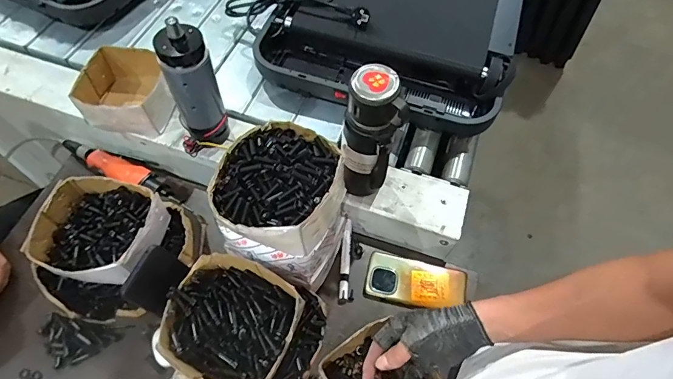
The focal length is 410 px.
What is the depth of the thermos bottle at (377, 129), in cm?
59.3
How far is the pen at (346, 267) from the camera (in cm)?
70.0
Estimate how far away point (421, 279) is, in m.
0.679
